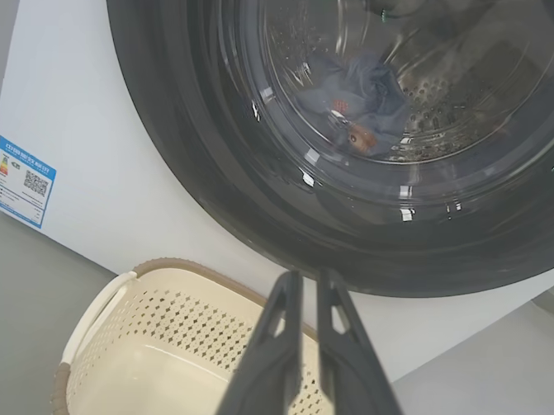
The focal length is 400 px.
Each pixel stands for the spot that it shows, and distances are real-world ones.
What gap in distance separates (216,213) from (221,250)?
0.242ft

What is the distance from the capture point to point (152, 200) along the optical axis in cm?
51.1

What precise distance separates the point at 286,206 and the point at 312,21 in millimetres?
182

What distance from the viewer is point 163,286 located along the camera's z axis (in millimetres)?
512

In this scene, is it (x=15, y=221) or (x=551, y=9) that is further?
(x=15, y=221)

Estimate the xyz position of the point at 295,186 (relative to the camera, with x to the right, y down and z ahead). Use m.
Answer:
(0.021, -0.023, 0.434)

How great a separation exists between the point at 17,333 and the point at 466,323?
1.710ft

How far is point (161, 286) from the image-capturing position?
511 millimetres

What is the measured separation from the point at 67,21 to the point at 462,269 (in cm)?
47.0

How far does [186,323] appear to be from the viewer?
552 mm

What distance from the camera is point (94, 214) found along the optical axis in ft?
1.798

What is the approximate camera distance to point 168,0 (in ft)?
1.192

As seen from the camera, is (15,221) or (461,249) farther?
(15,221)

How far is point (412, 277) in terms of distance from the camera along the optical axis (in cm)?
41.3

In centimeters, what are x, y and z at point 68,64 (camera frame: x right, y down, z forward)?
(-21.7, -14.9, 45.1)

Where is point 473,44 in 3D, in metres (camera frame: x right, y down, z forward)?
(0.176, -0.147, 0.353)

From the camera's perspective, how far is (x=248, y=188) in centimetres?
43.5

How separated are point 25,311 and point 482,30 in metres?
0.560

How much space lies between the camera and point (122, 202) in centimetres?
52.6

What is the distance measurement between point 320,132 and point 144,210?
0.797ft

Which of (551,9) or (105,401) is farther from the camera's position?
(105,401)
